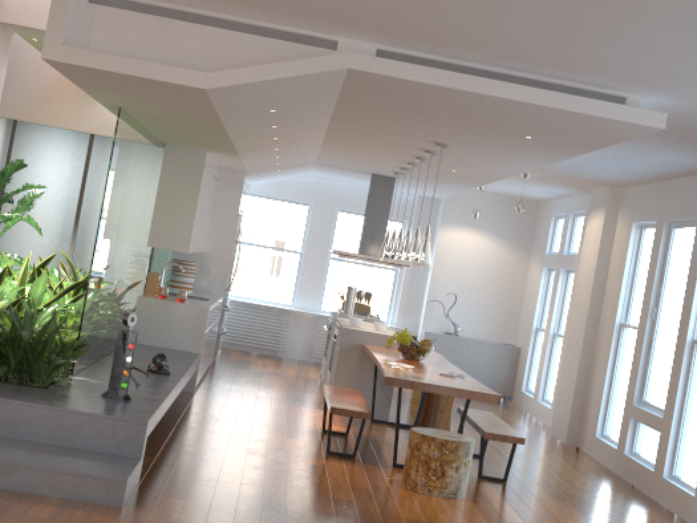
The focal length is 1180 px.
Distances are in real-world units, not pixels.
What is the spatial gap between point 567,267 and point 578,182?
5.81ft

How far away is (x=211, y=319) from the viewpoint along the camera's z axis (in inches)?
470

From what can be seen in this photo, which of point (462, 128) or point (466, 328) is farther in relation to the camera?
point (466, 328)

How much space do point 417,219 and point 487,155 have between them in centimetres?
675

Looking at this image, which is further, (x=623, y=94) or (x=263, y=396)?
(x=263, y=396)

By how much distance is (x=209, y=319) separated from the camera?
11.4 m

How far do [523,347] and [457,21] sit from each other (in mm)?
10238

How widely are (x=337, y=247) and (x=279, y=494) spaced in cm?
937

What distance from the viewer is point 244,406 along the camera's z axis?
10839mm

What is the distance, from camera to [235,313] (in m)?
16.2

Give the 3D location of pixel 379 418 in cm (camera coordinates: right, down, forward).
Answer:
(30, 154, 1153)

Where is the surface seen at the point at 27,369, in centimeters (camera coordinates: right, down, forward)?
(-201, 68, 748)

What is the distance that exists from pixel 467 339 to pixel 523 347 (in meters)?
0.74

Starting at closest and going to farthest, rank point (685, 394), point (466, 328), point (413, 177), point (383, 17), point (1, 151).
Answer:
point (383, 17) → point (685, 394) → point (1, 151) → point (413, 177) → point (466, 328)

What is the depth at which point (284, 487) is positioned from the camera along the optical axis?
7.51 m

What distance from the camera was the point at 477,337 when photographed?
15933mm

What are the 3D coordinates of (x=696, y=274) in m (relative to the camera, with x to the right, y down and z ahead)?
(2.82, 0.10, 9.42)

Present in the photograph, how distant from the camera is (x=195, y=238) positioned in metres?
11.7

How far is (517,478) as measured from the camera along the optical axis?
30.8ft

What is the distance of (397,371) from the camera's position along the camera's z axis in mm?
9179

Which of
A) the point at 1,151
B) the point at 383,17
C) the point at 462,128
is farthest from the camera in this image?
the point at 1,151

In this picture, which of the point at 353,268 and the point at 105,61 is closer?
the point at 105,61

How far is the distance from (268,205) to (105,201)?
8.16 m
